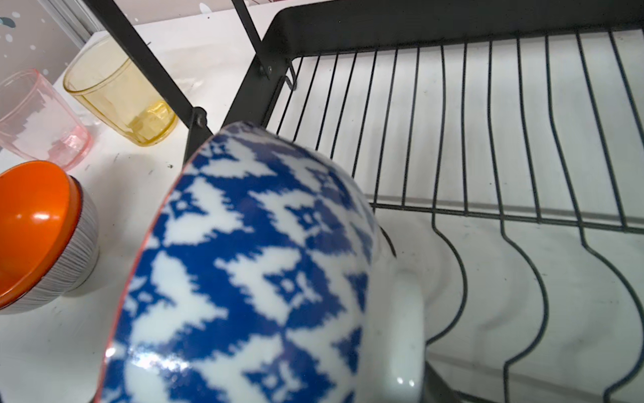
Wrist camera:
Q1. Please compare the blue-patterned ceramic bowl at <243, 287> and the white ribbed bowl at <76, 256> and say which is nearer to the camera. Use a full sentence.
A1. Between the blue-patterned ceramic bowl at <243, 287> and the white ribbed bowl at <76, 256>, the one that comes first in depth is the blue-patterned ceramic bowl.

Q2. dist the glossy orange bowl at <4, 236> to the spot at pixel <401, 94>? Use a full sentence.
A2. The glossy orange bowl at <4, 236> and the spot at pixel <401, 94> are 35.3 cm apart.

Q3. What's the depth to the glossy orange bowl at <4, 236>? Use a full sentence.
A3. The distance from the camera to the glossy orange bowl at <4, 236> is 25.9 cm.

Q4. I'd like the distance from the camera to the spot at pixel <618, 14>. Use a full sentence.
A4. The distance between the lens and the spot at pixel <618, 14> is 24.9 cm.

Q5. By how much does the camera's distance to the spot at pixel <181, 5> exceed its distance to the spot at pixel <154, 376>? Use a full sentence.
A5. The extra depth of the spot at pixel <181, 5> over the spot at pixel <154, 376> is 44.7 cm.

